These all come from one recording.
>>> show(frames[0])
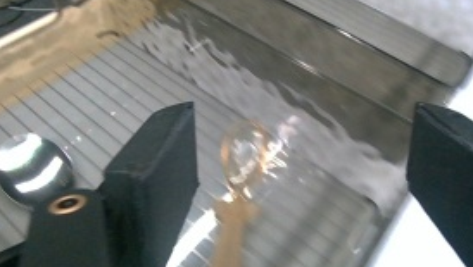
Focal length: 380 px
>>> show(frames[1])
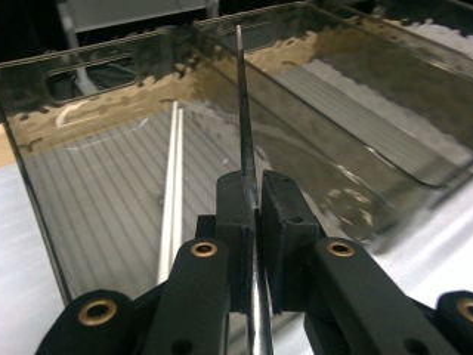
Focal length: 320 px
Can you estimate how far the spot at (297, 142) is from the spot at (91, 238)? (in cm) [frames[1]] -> 16 cm
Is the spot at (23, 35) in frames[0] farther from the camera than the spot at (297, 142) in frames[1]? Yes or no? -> Yes
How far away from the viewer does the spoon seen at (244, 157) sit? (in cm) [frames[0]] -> 25 cm
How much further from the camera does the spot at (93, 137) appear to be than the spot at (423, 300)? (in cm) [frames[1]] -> 8 cm
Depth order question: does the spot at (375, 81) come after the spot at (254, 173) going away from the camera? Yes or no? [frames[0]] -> No
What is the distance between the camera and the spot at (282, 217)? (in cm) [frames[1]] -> 8 cm
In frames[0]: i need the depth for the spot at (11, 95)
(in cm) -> 27 cm
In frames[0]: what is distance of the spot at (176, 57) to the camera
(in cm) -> 28 cm
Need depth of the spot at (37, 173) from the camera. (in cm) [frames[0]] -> 21 cm
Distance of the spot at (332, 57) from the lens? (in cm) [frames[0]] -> 22 cm
